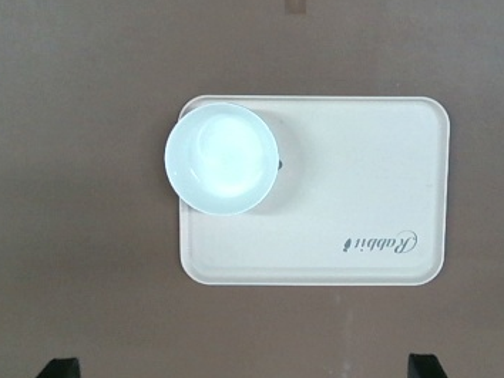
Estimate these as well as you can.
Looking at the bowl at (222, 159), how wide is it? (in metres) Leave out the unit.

0.119

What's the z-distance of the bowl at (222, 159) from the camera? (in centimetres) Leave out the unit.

61.5

